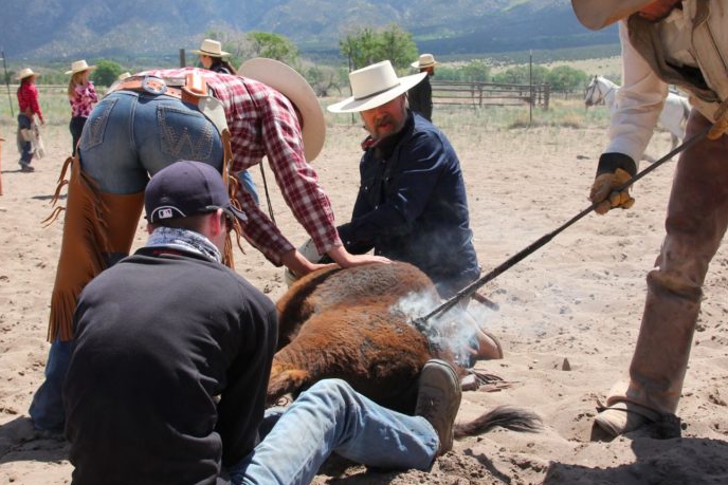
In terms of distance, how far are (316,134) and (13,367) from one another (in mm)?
2073

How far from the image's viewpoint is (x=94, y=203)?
3664 millimetres

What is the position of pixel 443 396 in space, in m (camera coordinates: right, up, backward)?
(0.31, -0.59, -3.32)

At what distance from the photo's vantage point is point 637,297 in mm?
5809

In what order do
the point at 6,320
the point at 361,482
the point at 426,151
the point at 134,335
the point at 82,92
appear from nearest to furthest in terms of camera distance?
the point at 134,335 → the point at 361,482 → the point at 426,151 → the point at 6,320 → the point at 82,92

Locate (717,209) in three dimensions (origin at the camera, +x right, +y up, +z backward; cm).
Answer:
(153, 14, -366)

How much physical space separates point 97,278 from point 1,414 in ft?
6.82

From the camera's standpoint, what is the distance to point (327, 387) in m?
2.93

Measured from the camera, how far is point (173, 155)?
11.4 feet

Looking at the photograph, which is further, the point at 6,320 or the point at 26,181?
the point at 26,181

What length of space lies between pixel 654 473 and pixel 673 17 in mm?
1778

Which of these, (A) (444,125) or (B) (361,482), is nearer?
(B) (361,482)

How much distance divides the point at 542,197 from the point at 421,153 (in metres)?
5.35

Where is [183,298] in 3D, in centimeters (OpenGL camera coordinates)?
(-47, -15, -225)

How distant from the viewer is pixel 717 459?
10.9ft

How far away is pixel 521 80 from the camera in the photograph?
67.7 meters

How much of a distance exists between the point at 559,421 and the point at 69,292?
224cm

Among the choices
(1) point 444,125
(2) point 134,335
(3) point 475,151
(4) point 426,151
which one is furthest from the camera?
(1) point 444,125

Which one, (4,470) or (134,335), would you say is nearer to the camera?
(134,335)

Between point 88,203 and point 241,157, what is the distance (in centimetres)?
74

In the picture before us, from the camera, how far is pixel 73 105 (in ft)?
39.3

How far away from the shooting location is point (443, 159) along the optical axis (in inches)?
185

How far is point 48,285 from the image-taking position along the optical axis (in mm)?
6577
